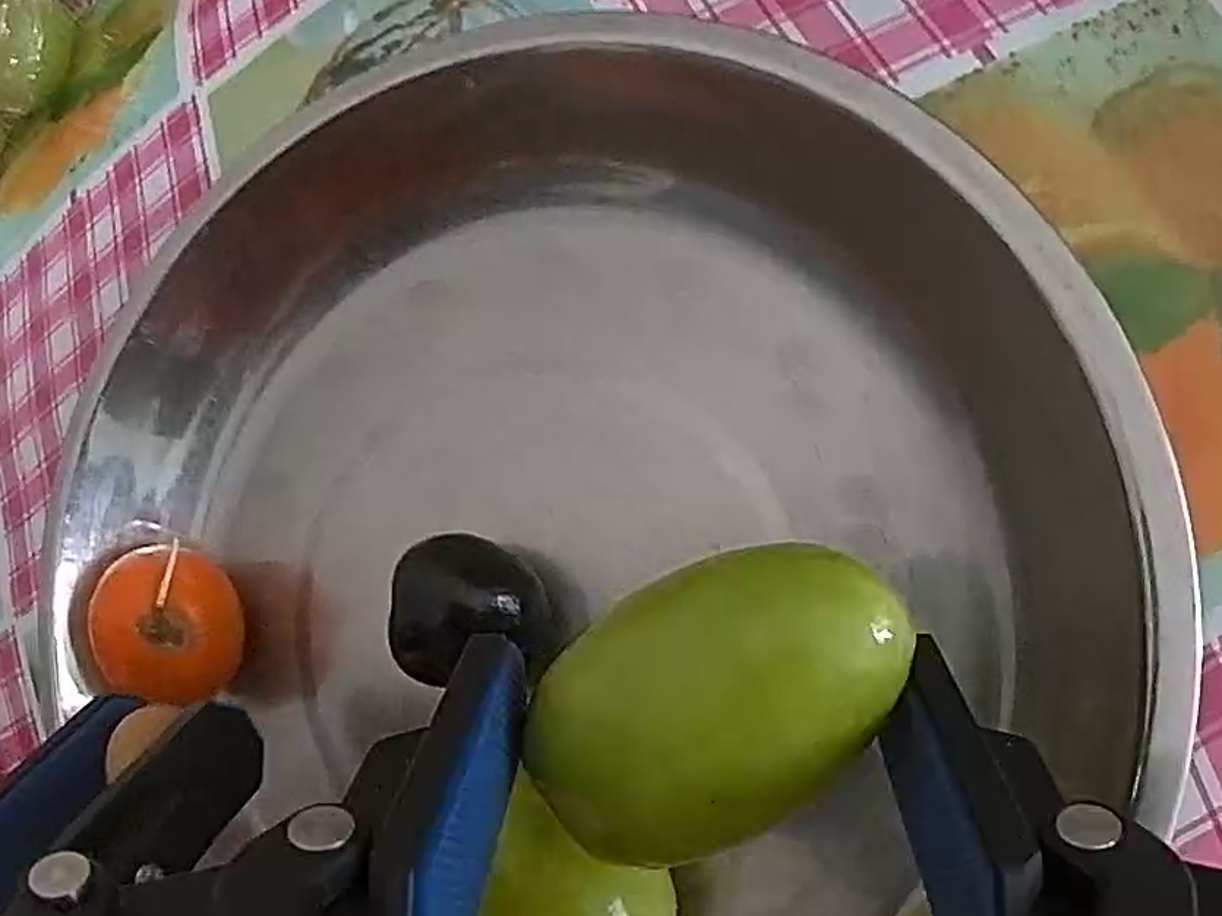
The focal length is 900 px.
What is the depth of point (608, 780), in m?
0.103
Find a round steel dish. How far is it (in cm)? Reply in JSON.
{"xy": [619, 297], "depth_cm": 18.0}
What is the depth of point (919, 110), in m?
0.137
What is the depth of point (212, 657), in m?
0.170
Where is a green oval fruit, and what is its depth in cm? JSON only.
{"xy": [716, 700], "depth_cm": 10.1}
